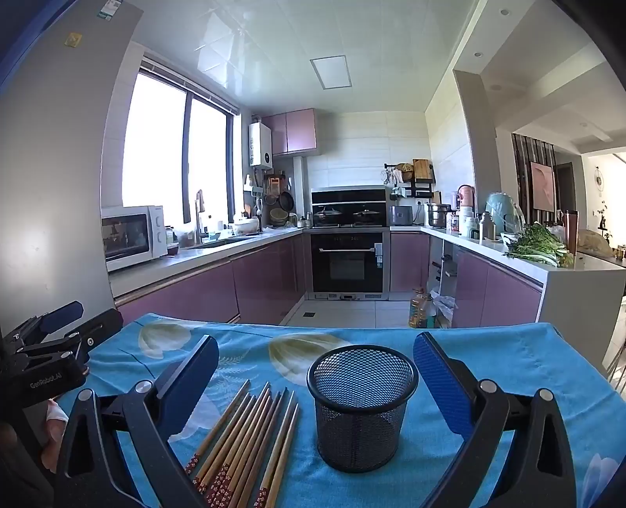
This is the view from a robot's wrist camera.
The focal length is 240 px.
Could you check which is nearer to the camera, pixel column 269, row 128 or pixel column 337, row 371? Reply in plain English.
Pixel column 337, row 371 is nearer the lens.

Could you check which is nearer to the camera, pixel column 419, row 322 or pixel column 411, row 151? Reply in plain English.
Pixel column 419, row 322 is nearer the lens.

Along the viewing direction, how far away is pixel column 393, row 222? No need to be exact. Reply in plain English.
Roughly 8 feet from the viewpoint.

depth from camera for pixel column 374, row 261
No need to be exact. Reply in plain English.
8 feet.

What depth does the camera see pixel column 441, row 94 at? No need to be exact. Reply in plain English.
That's 5 feet.

